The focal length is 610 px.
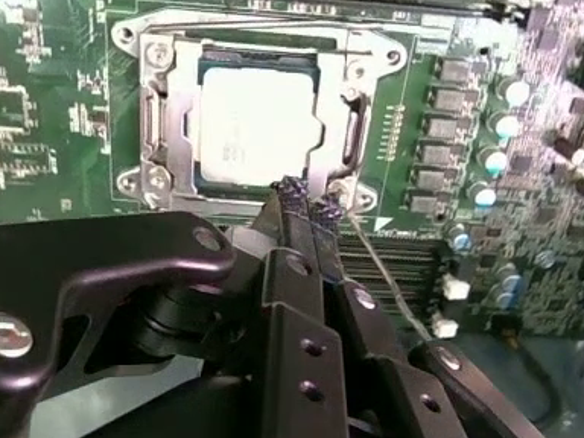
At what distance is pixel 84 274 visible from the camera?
0.085 m

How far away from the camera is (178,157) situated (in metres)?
0.224

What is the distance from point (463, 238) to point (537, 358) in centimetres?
6.9

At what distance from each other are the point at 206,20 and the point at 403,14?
0.067 m

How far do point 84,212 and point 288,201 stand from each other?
0.388 ft

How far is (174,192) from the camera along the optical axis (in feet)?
0.760

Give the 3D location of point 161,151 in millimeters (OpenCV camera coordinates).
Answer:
(-49, -25, 227)

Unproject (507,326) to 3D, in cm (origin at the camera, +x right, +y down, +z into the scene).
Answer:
(9.7, 4.9, 27.9)

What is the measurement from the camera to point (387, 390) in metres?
0.094

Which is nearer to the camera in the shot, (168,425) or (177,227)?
(168,425)

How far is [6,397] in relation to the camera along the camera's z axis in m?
0.064

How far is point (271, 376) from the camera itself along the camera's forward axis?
80 millimetres

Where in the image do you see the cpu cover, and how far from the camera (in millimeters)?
[155,130], 220 millimeters

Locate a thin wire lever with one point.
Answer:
(388,282)

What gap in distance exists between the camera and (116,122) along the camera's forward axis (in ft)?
0.734

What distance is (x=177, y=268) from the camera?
3.93 inches

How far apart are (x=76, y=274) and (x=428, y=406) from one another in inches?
2.26

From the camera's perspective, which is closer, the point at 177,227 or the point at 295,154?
the point at 177,227
